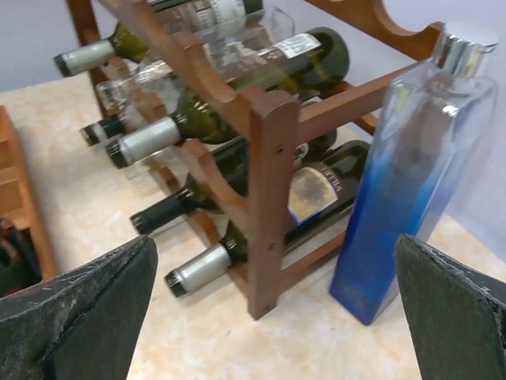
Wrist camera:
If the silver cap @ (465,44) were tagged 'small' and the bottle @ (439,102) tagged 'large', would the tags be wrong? No
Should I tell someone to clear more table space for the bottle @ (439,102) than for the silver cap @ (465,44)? Yes
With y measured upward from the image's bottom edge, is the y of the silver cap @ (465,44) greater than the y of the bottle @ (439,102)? Yes
